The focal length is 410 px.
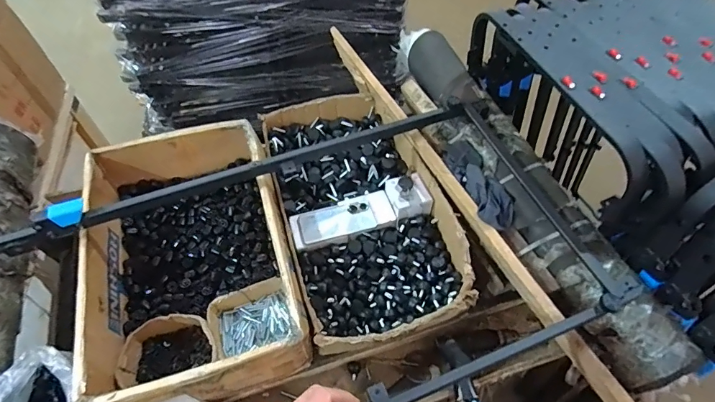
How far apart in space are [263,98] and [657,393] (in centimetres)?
148.2

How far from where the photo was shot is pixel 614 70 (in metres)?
0.699

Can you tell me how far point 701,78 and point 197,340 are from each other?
1.017m

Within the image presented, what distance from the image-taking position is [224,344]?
0.762m

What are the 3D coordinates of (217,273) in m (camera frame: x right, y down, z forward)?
(-0.297, 0.154, 0.860)

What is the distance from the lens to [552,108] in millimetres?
1264

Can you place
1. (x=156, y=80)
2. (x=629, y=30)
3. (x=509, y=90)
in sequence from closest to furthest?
(x=629, y=30) < (x=509, y=90) < (x=156, y=80)

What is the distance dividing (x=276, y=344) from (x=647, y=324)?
58.9cm

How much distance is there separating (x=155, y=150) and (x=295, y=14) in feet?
2.507

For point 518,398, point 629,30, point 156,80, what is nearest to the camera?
point 629,30

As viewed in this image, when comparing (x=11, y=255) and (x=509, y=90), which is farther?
(x=509, y=90)

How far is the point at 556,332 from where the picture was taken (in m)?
0.612

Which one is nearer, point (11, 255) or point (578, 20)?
point (11, 255)

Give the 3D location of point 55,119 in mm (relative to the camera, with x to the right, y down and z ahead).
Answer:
(-838, -227, 1126)

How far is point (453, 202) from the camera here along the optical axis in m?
0.831

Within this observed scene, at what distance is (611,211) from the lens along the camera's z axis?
68.9 centimetres

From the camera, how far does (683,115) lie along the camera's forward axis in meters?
0.663

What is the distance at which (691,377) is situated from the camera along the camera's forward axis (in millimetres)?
625

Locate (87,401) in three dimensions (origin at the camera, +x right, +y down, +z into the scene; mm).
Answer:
(-397, 295, 595)

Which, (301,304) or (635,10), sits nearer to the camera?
(301,304)

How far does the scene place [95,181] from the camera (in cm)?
81.9

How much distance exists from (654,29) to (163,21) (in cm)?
135.3

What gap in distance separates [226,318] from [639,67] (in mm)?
885
